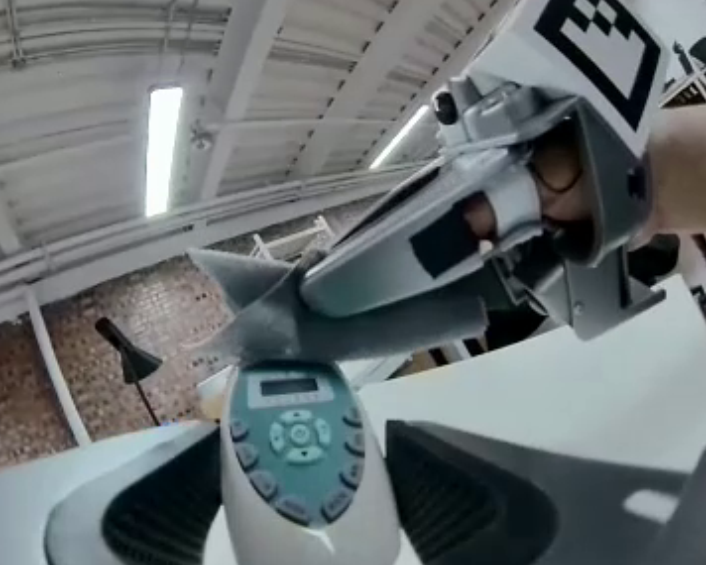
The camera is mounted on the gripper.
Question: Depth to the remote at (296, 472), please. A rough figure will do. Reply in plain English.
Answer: From the look of it, the remote at (296, 472) is 7 cm from the camera.

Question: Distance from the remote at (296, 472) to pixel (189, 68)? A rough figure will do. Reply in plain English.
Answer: Measured in 3D, the distance from pixel (189, 68) to the remote at (296, 472) is 254 cm.

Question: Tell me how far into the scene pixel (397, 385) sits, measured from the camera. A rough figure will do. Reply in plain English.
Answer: Pixel (397, 385) lies at roughly 57 cm from the camera.

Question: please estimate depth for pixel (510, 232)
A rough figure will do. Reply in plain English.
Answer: In camera coordinates, pixel (510, 232) has a depth of 10 cm.

